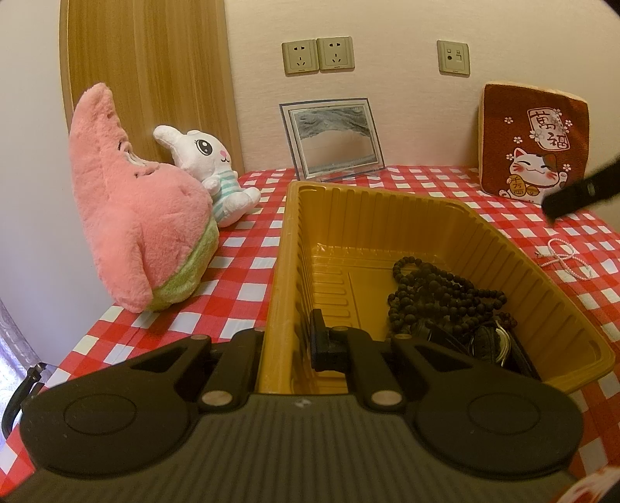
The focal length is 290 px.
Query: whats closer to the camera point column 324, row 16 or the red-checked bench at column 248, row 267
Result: red-checked bench at column 248, row 267
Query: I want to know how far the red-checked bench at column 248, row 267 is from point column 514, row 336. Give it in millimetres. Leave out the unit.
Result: 280
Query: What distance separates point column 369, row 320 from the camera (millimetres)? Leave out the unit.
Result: 211
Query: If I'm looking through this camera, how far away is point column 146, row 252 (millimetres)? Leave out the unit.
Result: 216
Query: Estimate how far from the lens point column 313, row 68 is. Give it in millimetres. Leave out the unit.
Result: 592
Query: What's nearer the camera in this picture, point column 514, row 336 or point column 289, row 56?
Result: point column 514, row 336
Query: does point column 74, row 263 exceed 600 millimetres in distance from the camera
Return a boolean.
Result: false
